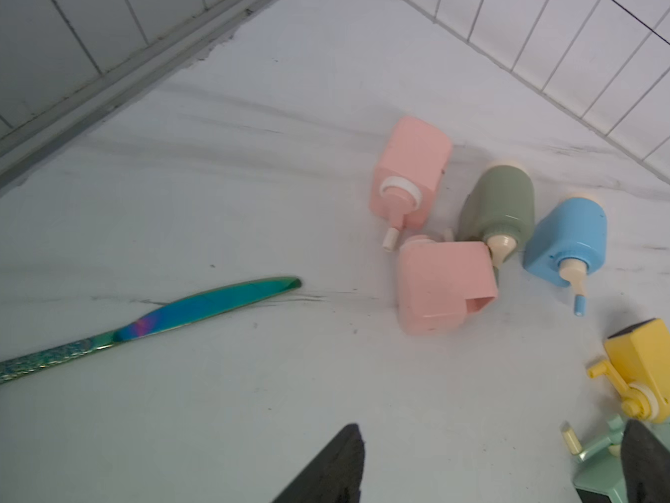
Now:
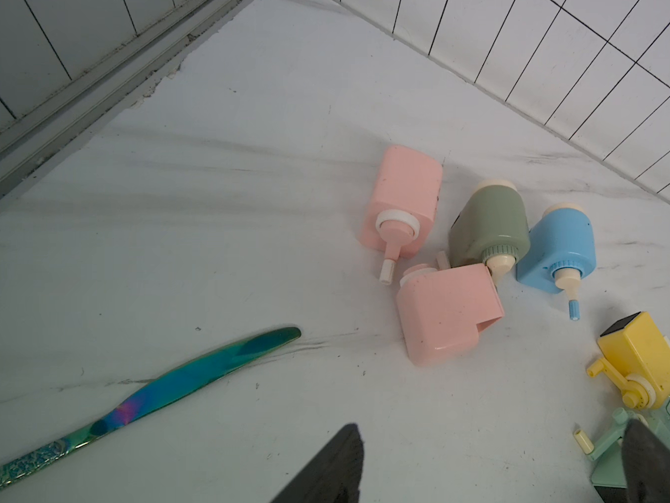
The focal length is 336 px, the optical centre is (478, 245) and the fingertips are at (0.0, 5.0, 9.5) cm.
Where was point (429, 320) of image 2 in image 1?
[417, 287]
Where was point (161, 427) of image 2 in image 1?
[169, 347]
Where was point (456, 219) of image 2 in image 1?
[467, 198]
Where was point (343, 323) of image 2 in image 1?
[343, 282]
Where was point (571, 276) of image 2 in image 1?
[577, 267]
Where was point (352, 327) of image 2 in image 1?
[351, 287]
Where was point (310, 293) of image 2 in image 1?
[316, 249]
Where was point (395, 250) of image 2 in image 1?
[398, 219]
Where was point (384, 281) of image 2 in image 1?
[386, 248]
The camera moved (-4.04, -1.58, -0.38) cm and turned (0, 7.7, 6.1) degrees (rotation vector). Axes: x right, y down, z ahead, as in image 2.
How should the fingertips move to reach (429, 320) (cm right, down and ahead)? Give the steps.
In image 1: (417, 287)
Lens distortion: small
Without the rotation = (417, 287) rotated by (0, -7.7, -6.1) degrees = (374, 297)
Shift in x = 374 − 429 = -55 px
Pixels from centre = 374 − 478 = -104 px
Depth = (focal length × move right − pixels from centre × move ahead) / shift = (336 × (-4.04) − (-104) × (-0.38)) / (-55) = (-1357.44 − 39.52) / (-55) = -1396.96 / (-55) = 25.4 cm
Right of the camera ≈ -3.8 cm
Down from the camera ≈ 5.3 cm
Offset = (right, down, depth) − fingertips = (-3.8, 5.3, 25.4) − (0.0, 5.0, 9.5) = (-3.8, 0.3, 15.9) cm
Between the fingers? no
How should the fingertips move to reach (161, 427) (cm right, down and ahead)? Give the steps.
In image 1: (169, 347)
Lens distortion: small
Without the rotation = (169, 347) rotated by (0, -7.7, -6.1) degrees = (89, 402)
Shift in x = 89 − 161 = -72 px
Pixels from centre = 89 − 478 = -389 px
Depth = (focal length × move right − pixels from centre × move ahead) / shift = (336 × (-4.04) − (-389) × (-0.38)) / (-72) = (-1357.44 − 147.82) / (-72) = -1505.26 / (-72) = 20.9 cm
Right of the camera ≈ -19.9 cm
Down from the camera ≈ 10.6 cm
Offset = (right, down, depth) − fingertips = (-19.9, 10.6, 20.9) − (0.0, 5.0, 9.5) = (-19.9, 5.6, 11.4) cm
Between the fingers? no
